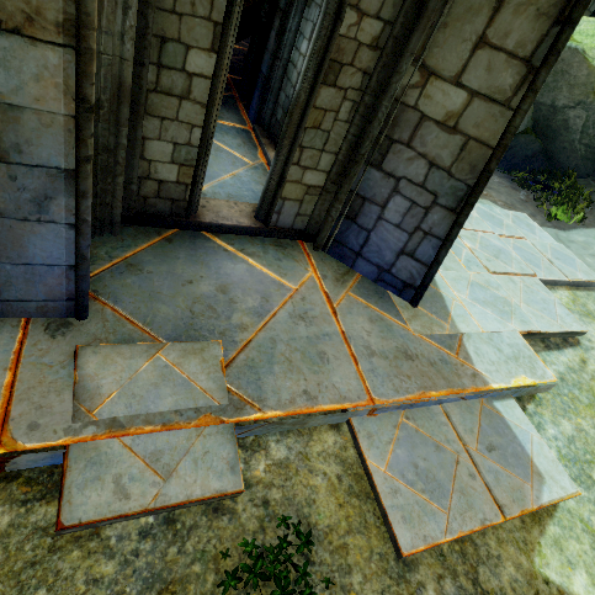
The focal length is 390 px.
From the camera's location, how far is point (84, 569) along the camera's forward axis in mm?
2418

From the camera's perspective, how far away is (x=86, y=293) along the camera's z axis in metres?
3.08

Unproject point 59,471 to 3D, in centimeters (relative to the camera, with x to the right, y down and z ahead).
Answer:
(-154, 111, 269)

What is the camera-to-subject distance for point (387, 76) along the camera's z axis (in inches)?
145

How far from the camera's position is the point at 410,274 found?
4652 millimetres

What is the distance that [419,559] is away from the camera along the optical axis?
308cm

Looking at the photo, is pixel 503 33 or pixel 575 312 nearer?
pixel 503 33

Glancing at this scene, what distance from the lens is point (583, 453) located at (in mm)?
4408

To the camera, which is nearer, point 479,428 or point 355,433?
point 355,433

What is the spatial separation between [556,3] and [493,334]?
11.6 feet

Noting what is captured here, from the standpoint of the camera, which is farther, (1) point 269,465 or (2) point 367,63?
(2) point 367,63

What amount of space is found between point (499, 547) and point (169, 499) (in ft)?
8.73

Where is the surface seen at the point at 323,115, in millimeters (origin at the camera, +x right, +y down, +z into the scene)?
(264, -1859, 3850)

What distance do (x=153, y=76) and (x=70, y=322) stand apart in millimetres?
2120

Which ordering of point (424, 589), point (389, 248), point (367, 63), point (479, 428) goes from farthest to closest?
point (389, 248) → point (479, 428) → point (367, 63) → point (424, 589)

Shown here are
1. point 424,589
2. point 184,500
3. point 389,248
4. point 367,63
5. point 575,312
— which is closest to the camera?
point 184,500

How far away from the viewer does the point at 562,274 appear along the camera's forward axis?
7.27 metres

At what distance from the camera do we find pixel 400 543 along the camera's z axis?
303cm

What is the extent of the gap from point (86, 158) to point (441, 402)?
3.74 metres

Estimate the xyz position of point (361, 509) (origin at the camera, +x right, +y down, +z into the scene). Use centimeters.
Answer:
(50, 162, 319)

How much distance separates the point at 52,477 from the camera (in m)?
2.66

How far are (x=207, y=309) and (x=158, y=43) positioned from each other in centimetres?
227

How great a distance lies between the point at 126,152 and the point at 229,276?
5.01ft
